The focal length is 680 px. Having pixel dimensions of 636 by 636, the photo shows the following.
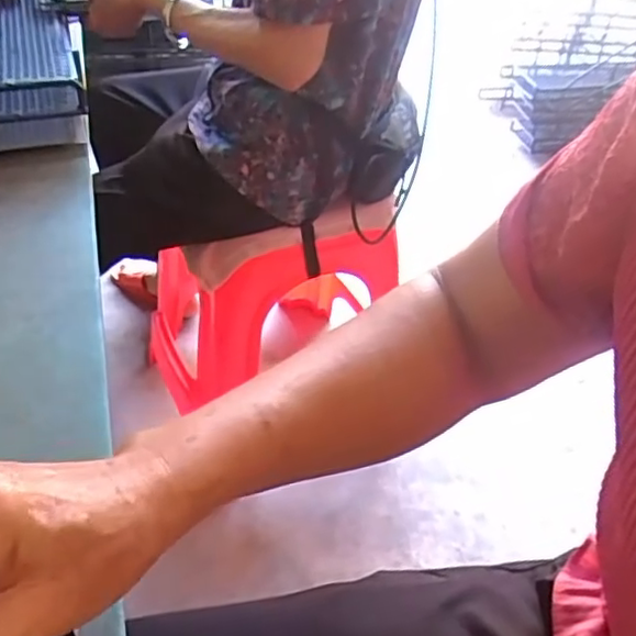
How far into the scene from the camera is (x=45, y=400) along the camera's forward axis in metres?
0.493

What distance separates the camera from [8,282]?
594mm

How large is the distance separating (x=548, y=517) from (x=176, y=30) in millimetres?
948

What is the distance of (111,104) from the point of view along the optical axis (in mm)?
1168

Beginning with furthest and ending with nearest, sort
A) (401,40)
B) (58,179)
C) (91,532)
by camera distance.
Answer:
(401,40)
(58,179)
(91,532)

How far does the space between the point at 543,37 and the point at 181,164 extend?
6.726ft

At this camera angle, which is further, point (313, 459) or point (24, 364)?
point (24, 364)

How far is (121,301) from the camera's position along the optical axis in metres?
1.443

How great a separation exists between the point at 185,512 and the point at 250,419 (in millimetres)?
51

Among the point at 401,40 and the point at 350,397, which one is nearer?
the point at 350,397

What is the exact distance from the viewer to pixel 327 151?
84.3 centimetres

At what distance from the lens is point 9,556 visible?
217 millimetres

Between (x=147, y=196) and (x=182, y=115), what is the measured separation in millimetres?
168

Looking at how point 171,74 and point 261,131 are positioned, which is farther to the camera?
point 171,74

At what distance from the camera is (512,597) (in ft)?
1.421

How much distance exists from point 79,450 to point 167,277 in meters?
0.903

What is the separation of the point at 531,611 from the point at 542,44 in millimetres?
2458

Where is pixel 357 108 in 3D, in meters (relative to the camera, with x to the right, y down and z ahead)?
(0.046, -0.254, 0.816)

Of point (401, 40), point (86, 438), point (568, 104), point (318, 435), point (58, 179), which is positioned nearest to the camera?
point (318, 435)

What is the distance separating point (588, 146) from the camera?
11.67 inches

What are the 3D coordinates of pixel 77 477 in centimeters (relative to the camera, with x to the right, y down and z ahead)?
(-9.1, 6.0, 25.2)

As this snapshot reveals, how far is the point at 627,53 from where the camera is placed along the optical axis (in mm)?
2295

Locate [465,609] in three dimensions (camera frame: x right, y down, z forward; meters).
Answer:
(0.088, 0.176, 0.429)
